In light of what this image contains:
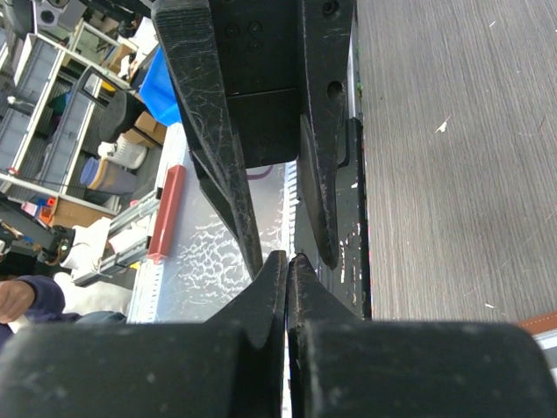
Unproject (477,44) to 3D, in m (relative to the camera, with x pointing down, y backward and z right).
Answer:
(-0.177, -0.398, 0.214)

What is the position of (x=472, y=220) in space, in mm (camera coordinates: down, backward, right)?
(11, -338, 178)

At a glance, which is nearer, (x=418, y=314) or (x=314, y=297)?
(x=314, y=297)

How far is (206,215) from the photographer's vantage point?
696 mm

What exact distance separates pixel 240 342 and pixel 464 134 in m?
0.395

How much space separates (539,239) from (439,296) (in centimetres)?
9.4

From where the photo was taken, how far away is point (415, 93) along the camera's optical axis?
1.440 ft

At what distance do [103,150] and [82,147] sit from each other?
53.4cm

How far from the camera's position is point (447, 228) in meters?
0.353

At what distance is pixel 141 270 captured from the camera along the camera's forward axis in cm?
82.7

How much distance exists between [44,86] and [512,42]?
4.310 m

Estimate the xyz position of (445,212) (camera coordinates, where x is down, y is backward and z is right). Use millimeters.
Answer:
(3, -361, 162)

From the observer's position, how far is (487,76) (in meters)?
0.376

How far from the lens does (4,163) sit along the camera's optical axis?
331.5 cm

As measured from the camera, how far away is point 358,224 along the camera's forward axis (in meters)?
0.436

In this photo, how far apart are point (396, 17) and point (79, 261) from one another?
892mm

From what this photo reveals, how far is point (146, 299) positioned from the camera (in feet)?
2.501

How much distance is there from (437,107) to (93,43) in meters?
4.999

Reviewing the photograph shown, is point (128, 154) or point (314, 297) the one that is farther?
point (128, 154)

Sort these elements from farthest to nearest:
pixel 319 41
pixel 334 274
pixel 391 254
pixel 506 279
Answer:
pixel 334 274, pixel 391 254, pixel 506 279, pixel 319 41

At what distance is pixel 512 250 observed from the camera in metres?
0.305

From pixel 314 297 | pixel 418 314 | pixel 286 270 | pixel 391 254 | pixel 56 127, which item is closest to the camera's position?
pixel 314 297

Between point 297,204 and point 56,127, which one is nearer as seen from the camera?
point 297,204
